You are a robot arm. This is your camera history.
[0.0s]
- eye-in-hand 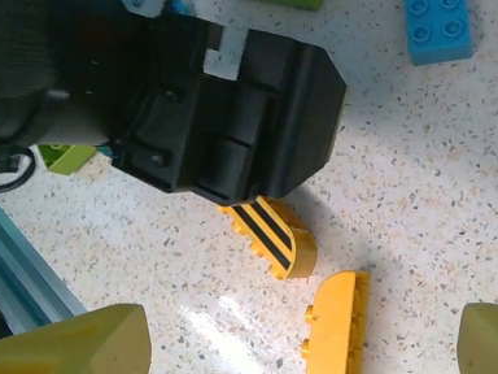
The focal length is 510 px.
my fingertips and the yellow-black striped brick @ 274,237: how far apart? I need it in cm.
16.4 cm
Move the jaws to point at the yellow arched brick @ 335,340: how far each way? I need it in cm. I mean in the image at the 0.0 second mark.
1.7 cm right, 11.3 cm down
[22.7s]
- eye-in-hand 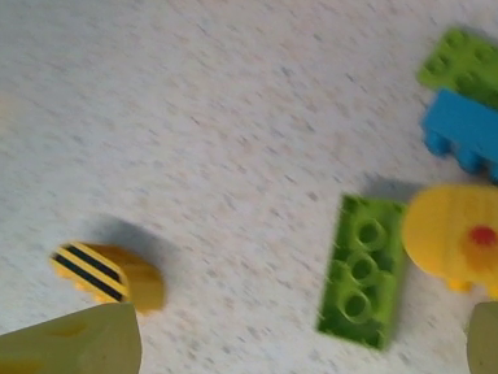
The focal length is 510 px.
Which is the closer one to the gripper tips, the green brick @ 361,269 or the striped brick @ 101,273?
The green brick
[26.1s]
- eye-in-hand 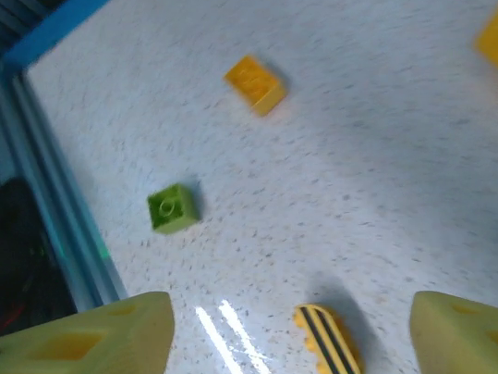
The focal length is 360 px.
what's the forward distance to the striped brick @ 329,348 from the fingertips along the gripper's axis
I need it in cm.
8.1 cm
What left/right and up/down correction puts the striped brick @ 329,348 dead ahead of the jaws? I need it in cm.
2.5 cm right, 11.8 cm down
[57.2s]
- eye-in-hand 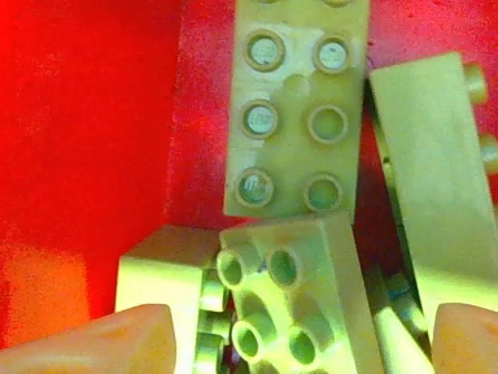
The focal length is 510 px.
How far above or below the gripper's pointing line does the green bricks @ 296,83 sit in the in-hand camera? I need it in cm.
3.2 cm up
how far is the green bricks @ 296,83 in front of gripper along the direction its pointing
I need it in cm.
4.2 cm
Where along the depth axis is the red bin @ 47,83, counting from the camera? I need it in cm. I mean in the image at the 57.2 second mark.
8.6 cm
